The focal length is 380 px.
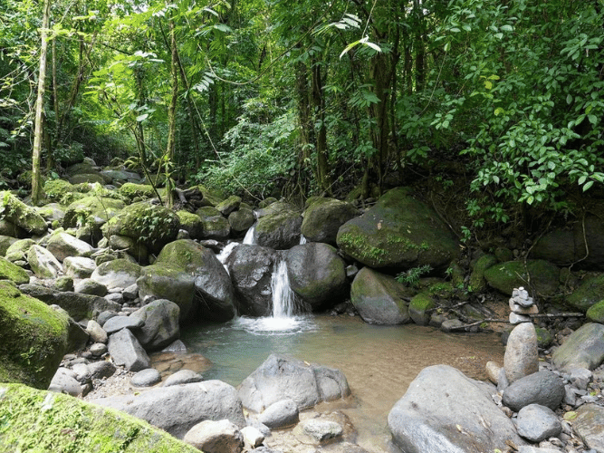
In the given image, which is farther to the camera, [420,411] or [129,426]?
[420,411]

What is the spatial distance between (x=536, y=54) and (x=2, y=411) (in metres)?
6.36

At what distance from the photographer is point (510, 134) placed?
4.99 meters

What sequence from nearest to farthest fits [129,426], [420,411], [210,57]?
[129,426]
[210,57]
[420,411]

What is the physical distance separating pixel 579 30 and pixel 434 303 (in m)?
4.71

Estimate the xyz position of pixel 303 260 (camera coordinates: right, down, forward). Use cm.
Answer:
(3, 74, 840)

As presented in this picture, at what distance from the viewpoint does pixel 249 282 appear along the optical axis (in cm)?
840

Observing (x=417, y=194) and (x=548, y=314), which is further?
(x=417, y=194)

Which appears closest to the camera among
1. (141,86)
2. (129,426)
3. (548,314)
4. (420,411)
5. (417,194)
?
(129,426)

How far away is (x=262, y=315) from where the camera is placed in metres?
8.33

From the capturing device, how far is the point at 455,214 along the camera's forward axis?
8.58 metres

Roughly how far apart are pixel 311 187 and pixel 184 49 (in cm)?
814

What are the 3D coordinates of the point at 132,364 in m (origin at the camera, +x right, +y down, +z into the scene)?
(-2.23, 1.81, 4.93)

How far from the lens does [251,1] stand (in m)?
7.96

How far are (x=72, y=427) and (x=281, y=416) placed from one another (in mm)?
3120

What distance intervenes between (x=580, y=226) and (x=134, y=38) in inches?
397

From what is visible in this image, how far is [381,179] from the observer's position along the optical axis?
9.43 metres

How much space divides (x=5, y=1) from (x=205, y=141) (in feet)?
24.5

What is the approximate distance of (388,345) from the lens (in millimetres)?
6252

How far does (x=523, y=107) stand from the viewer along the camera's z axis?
5.48 meters

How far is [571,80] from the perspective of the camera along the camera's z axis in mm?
5383

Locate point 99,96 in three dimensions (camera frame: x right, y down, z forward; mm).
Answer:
(-3322, -2124, 6129)

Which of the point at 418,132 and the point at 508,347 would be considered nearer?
the point at 508,347
